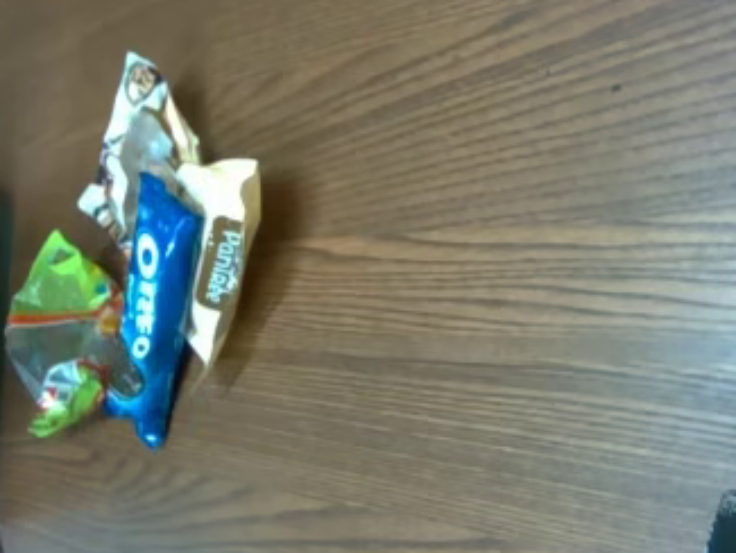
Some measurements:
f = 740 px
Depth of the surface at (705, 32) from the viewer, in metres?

around 0.346 m

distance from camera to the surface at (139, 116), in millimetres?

around 526 mm

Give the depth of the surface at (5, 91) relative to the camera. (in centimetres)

around 75.1 cm

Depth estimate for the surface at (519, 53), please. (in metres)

around 0.402 m

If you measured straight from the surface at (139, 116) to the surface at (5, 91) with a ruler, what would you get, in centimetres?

around 31.9 cm

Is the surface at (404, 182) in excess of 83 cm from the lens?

no

